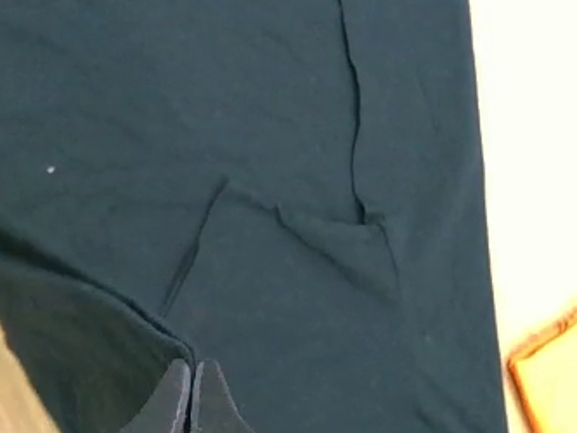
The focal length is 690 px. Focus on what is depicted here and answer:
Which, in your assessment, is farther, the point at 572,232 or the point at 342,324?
the point at 572,232

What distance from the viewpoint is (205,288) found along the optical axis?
1.309ft

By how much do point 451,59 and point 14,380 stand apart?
0.364 metres

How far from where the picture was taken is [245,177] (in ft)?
1.387

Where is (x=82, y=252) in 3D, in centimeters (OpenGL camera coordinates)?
(-11.4, -1.9, -36.9)

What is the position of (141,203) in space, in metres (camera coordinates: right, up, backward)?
(-0.085, 0.007, -0.390)

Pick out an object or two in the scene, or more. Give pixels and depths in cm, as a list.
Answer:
- cloth [184,92]: 41.2 cm

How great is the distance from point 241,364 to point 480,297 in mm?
189

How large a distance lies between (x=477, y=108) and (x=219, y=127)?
20.4cm

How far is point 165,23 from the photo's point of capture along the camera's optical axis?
0.412m

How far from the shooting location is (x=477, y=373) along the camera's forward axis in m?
0.477

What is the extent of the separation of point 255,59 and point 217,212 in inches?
3.99

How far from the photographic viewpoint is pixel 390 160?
1.552 ft

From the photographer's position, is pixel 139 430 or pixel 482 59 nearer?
pixel 139 430

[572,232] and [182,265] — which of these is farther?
[572,232]

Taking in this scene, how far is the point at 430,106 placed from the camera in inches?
19.52

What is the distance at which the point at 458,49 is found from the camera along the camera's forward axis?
0.514m

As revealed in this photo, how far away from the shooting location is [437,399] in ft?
1.506
